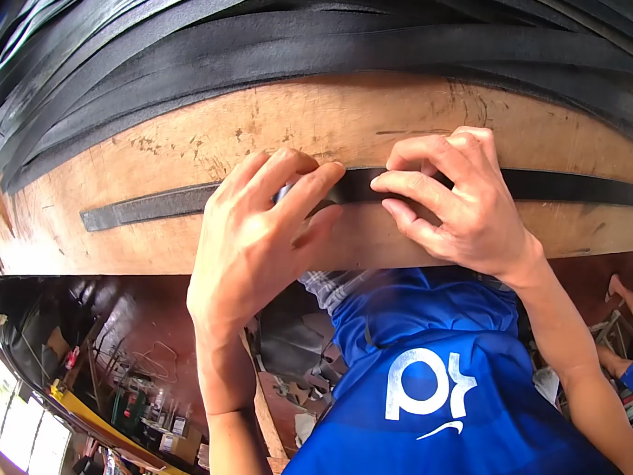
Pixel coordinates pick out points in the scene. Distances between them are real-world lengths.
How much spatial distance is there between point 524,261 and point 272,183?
20.6 cm

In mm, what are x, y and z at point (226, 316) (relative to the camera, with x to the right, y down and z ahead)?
(-65, 53, 187)

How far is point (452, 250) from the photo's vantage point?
203 mm

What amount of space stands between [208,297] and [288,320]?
1166 mm

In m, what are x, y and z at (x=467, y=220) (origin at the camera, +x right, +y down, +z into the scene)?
(0.096, -0.011, 0.165)

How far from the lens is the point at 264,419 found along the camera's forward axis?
96.0cm

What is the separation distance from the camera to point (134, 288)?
158.4cm

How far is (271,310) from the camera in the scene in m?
1.315

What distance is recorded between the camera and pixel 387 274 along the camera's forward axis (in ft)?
1.361

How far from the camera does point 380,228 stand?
0.827 ft

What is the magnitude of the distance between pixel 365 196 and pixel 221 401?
0.898 feet

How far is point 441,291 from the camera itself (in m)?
0.371

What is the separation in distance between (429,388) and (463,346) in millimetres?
71

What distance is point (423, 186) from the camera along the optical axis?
17.6 centimetres

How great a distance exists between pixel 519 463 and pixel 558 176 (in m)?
0.267

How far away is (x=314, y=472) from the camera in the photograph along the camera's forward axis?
17.9 centimetres

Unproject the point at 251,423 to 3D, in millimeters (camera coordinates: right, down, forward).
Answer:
(-96, 231, 304)
